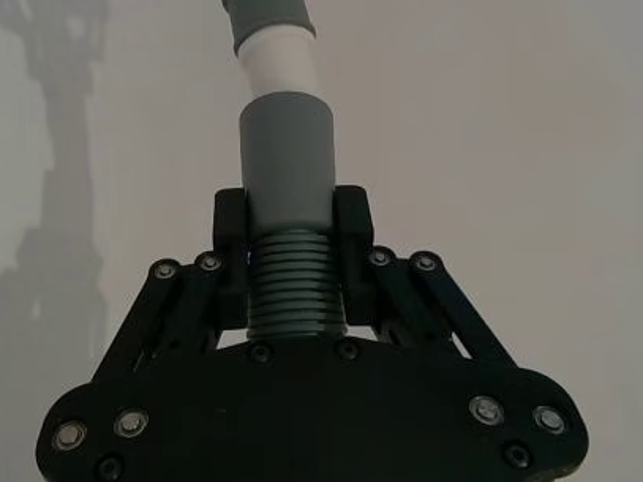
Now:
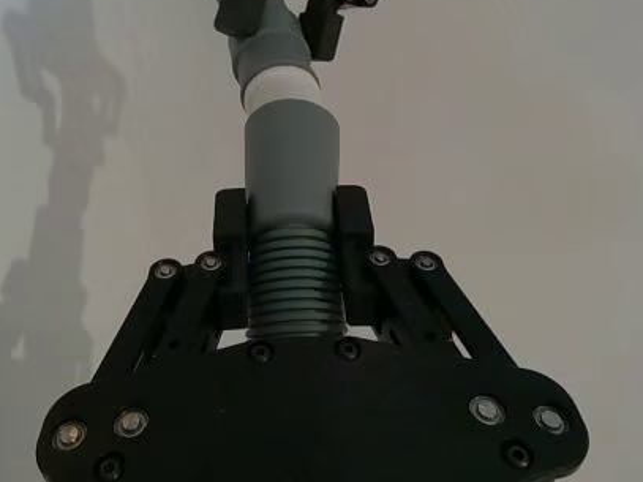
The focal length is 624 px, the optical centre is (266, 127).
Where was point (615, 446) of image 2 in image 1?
[605, 338]
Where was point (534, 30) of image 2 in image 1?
out of view
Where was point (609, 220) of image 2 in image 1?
[608, 123]
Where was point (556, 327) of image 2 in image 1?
[552, 230]
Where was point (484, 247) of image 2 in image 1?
[481, 153]
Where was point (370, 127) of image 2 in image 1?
[365, 33]
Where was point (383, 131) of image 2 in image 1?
[378, 38]
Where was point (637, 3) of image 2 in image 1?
out of view
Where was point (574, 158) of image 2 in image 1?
[574, 61]
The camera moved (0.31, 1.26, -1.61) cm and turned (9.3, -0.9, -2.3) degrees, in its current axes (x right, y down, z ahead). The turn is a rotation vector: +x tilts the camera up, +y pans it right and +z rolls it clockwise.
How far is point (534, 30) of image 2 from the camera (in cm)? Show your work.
In image 1: out of view, so can't triangulate
Depth by eye ≈ 62.2 cm
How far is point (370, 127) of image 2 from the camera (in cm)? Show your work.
In image 1: (365, 33)
Lens distortion: small
With the camera's turn undone = (365, 33) rotated by (-9.3, 0.9, 2.3) degrees = (376, 139)
Disparity in y = 139 − 127 = 12 px
Pixels from centre = 139 − 127 = 12 px
Depth = (focal length × move down − pixels from centre × move ahead) / disparity = (624 × 1.26 − 12 × (-1.61)) / 12 = (786.24 − (-19.32)) / 12 = 805.56 / 12 = 67.1 cm
